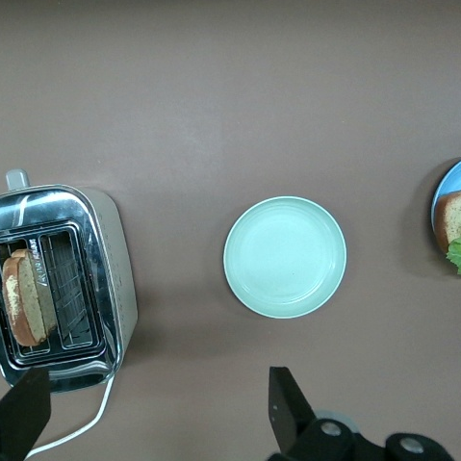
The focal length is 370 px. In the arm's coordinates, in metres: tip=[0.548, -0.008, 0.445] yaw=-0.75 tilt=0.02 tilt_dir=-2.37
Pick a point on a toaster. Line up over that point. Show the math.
Toaster: pixel (68, 225)
Where the gripper would land: (178, 241)
Error right in the image ≈ -0.123 m
Error up in the image ≈ 0.044 m
Image right, in the arm's axes = (cos(yaw), sin(yaw)) = (cos(-0.75), sin(-0.75)) = (0.732, -0.682)
Image up, in the arm's axes = (-sin(yaw), cos(yaw)) = (0.682, 0.732)
Move = error right * image right + error up * image up = -0.123 * (0.732, -0.682) + 0.044 * (0.682, 0.732) = (-0.060, 0.116) m
Target = tip + move = (0.548, -0.008) + (-0.060, 0.116) = (0.488, 0.108) m
Length of the move = sqrt((-0.060)^2 + 0.116^2) = 0.131 m
Already lined up (within 0.02 m)? 0.131 >= 0.02, so no
